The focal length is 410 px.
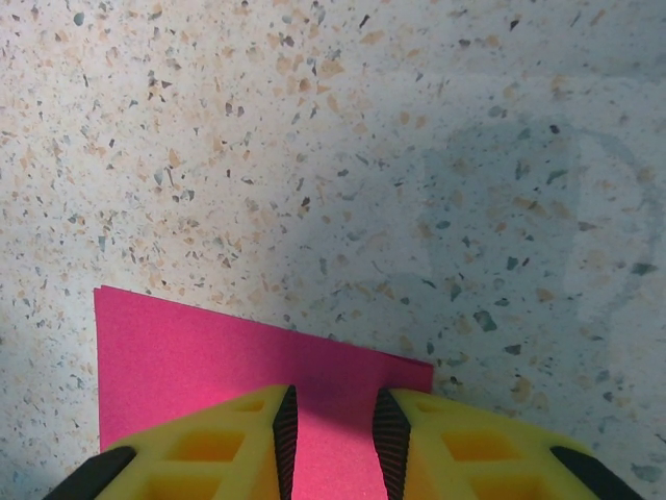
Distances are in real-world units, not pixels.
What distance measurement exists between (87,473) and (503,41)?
0.315 ft

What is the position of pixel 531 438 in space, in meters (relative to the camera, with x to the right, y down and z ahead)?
(0.032, 0.030, 0.065)

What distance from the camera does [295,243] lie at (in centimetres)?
9.2

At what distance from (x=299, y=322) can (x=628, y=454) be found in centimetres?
7.0

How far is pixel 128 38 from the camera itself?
0.098m

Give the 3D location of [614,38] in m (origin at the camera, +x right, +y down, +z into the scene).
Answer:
(0.046, -0.036, 0.067)

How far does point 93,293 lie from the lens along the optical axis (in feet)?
0.383

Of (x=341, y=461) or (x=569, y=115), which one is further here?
(x=341, y=461)

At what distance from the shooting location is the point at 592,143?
7.0 cm

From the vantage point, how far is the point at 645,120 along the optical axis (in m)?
0.067

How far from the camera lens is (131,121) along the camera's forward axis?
0.102 metres

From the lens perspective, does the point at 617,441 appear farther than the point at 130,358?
No

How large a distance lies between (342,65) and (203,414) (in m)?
0.073

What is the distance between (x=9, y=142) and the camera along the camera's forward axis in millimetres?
118

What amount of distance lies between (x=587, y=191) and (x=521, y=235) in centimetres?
1.3

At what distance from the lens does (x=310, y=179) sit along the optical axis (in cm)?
8.9

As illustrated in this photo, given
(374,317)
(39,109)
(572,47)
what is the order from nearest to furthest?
(572,47) < (374,317) < (39,109)

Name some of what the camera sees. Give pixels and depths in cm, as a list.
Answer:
- paper (177, 353): 10.9 cm
